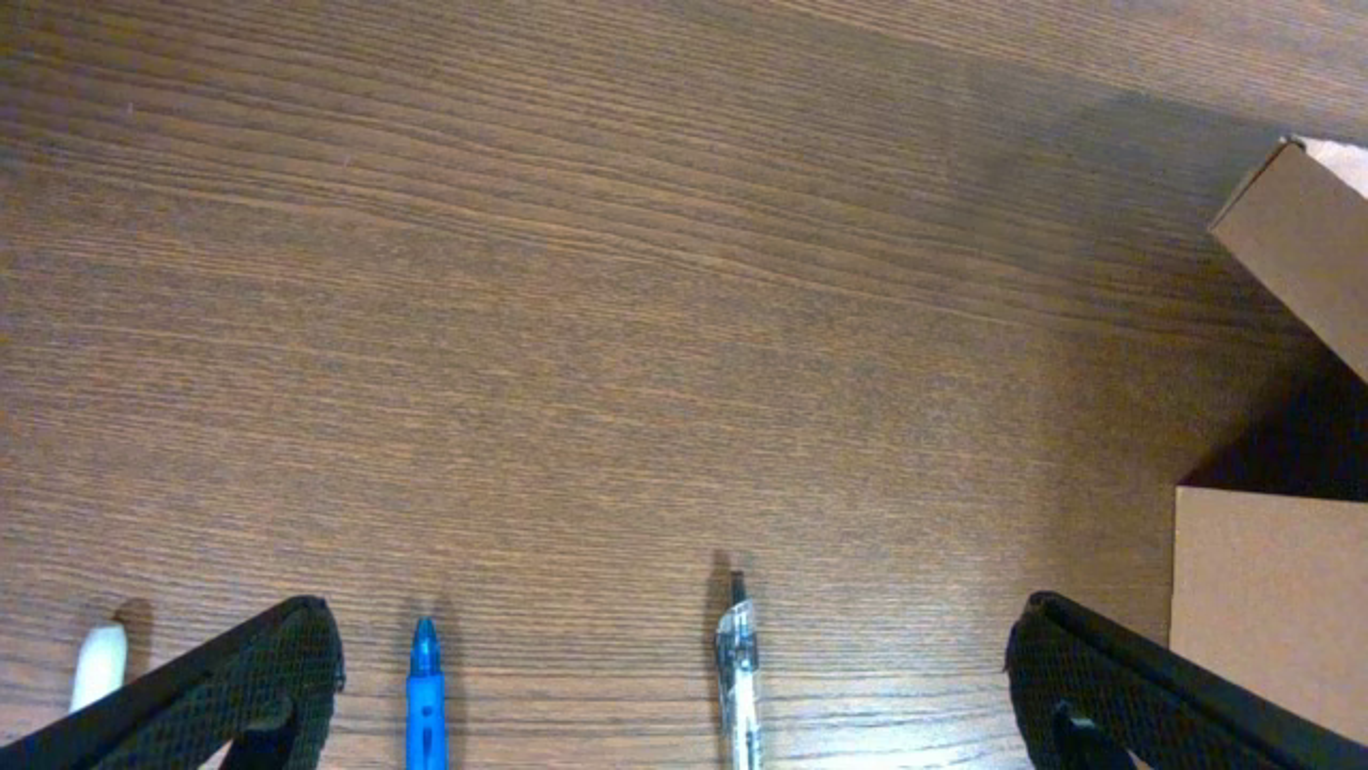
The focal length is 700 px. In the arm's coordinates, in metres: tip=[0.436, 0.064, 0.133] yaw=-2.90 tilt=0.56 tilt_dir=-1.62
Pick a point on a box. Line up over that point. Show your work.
Box: at (1270, 516)
Where the gripper would land: (607, 515)
Error right in the image ≈ 0.228 m
Error up in the image ≈ 0.002 m
Image right, in the arm's axes = (cos(yaw), sin(yaw)) = (cos(-2.90), sin(-2.90)) = (-0.971, -0.239)
Image up, in the arm's axes = (-sin(yaw), cos(yaw)) = (0.239, -0.971)
Move = error right · image right + error up · image up = 0.228 · (-0.971, -0.239) + 0.002 · (0.239, -0.971) = (-0.221, -0.056) m
Target = tip + move = (0.436, 0.064) + (-0.221, -0.056) = (0.215, 0.008) m
Length of the move = √((-0.221)² + (-0.056)²) = 0.228 m
Lined up already (within 0.02 m)? 0.228 ≥ 0.02, so no
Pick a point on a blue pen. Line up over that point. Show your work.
Blue pen: at (424, 661)
Where the gripper would land: (607, 515)
Error right in the image ≈ -0.057 m
Error up in the image ≈ -0.044 m
Image right, in the arm's axes = (cos(yaw), sin(yaw)) = (cos(-2.90), sin(-2.90)) = (-0.971, -0.239)
Image up, in the arm's axes = (-sin(yaw), cos(yaw)) = (0.239, -0.971)
Move = error right · image right + error up · image up = -0.057 · (-0.971, -0.239) + (-0.044) · (0.239, -0.971) = (0.045, 0.056) m
Target = tip + move = (0.436, 0.064) + (0.045, 0.056) = (0.481, 0.120) m
Length of the move = √(0.045² + 0.056²) = 0.072 m
Lined up already (within 0.02 m)? 0.072 ≥ 0.02, so no
